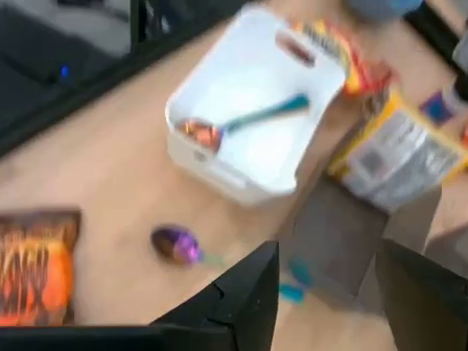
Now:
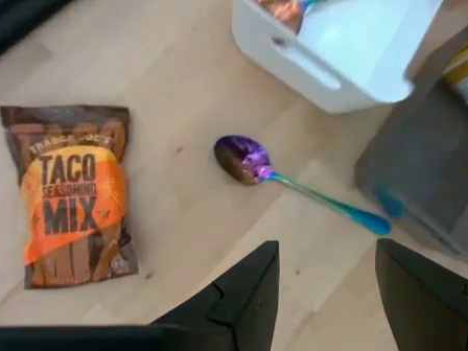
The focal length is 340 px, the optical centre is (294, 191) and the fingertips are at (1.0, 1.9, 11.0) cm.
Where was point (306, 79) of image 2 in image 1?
[224, 184]
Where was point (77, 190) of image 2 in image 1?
[30, 278]
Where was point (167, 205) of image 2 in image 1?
[110, 285]
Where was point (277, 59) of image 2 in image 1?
[201, 170]
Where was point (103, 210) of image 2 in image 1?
[52, 293]
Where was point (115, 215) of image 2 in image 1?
[62, 297]
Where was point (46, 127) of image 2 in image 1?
[7, 229]
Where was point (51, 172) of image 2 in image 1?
[8, 264]
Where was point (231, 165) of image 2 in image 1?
[166, 250]
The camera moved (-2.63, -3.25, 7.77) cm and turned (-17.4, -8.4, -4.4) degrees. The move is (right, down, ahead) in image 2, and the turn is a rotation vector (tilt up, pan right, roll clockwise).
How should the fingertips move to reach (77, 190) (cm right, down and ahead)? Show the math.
In image 1: (30, 278)
Lens distortion: small
Without the rotation = (30, 278) rotated by (17.4, 8.4, 4.4) degrees = (105, 153)
Parallax in y = 153 - 190 = -37 px
Pixels from centre = 153 - 191 = -38 px
Depth = (focal length * move down - pixels from centre * move ahead) / parallax = (340 * (-3.25) - (-38) * 7.77) / (-37) = (-1105 - (-295.26)) / (-37) = -809.74 / (-37) = 21.9 cm
Right of the camera: about -14.2 cm
Down from the camera: about -0.1 cm
From the fingertips = (right, down, depth) - fingertips = (-14.2, -0.1, 21.9) - (1.0, 1.9, 11.0) = (-15.2, -2.0, 10.9) cm
Between the fingers? no
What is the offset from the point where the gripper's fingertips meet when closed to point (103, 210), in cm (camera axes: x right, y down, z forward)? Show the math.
In image 1: (52, 293)
Lens distortion: small
Without the rotation = (52, 293) rotated by (17.4, 8.4, 4.4) degrees = (124, 168)
Parallax in y = 168 - 210 = -42 px
Pixels from centre = 168 - 191 = -23 px
Depth = (focal length * move down - pixels from centre * move ahead) / parallax = (340 * (-3.25) - (-23) * 7.77) / (-42) = (-1105 - (-178.71)) / (-42) = -926.29 / (-42) = 22.1 cm
Right of the camera = (x - centre x) * depth / focal length = (103 - 294) * 22.1 / 340 = -12.4 cm
Down from the camera = (y - centre y) * depth / focal length = (210 - 191) * 22.1 / 340 = 1.2 cm
From the fingertips = (right, down, depth) - fingertips = (-12.4, 1.2, 22.1) - (1.0, 1.9, 11.0) = (-13.4, -0.7, 11.1) cm
Between the fingers? no
